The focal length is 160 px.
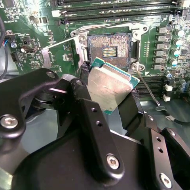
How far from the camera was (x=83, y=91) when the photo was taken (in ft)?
0.35

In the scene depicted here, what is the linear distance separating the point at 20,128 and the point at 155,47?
0.678 ft

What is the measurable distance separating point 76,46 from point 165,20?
0.12m

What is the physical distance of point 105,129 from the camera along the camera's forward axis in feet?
0.26

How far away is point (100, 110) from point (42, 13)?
16.8 centimetres

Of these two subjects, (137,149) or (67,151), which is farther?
(137,149)

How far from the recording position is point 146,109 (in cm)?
26.1

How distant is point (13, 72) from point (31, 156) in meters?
0.24

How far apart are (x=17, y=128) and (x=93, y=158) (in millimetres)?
33

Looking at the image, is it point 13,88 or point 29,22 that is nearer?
point 13,88

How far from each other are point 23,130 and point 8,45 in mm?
201

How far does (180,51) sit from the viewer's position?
21.8 centimetres

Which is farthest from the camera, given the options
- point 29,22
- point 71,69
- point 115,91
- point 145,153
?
point 71,69

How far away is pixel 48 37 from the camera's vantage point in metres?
0.21

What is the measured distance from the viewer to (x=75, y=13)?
0.631 ft

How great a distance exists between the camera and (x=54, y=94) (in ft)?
0.36

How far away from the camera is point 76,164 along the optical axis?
0.207ft

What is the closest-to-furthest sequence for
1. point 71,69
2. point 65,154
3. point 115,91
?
point 65,154 < point 115,91 < point 71,69

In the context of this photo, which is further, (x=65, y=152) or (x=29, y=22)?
(x=29, y=22)

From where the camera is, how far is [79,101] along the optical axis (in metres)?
0.10

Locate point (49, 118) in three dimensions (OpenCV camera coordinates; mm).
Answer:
(-74, 38, 256)

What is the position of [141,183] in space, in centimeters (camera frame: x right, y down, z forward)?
(2.0, 3.9, 6.9)

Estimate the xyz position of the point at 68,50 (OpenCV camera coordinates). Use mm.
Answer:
(-37, -63, 223)
